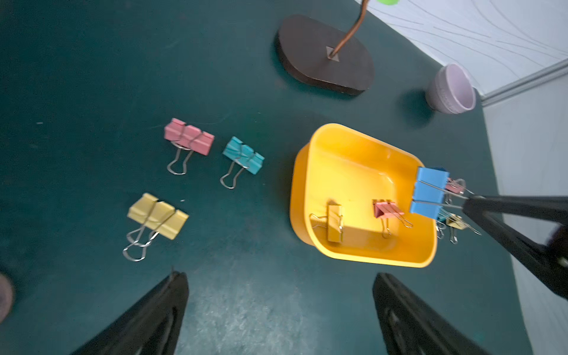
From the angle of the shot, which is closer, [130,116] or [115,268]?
[115,268]

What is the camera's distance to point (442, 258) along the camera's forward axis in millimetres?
403

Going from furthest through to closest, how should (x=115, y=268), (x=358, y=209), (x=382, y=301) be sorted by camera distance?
(x=358, y=209)
(x=115, y=268)
(x=382, y=301)

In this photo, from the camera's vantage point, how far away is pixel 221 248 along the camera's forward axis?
0.788 ft

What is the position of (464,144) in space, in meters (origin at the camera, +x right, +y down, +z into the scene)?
(0.490, -0.068, 0.531)

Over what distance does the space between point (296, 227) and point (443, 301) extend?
353 mm

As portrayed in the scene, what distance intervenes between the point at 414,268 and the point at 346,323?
173 mm

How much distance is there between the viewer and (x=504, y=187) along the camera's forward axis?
56.9cm

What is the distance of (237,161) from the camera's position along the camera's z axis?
262 mm

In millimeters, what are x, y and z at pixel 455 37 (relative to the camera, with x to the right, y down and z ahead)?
(454, -327, 515)

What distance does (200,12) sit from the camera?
0.29 m

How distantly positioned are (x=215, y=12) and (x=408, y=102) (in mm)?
437

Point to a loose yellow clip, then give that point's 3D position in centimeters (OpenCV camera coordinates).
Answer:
[157, 216], at (-13.0, 4.4, 20.9)

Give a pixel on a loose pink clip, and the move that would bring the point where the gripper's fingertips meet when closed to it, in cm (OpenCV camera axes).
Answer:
(188, 137), offset (-11.1, -9.0, 14.2)

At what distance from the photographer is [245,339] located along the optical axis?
231 millimetres

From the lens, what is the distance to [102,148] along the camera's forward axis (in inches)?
8.36

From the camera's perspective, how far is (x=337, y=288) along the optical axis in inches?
11.50

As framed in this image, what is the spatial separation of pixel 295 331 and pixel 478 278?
1.495ft

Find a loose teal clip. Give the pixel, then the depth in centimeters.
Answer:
(243, 155), 25.7 centimeters
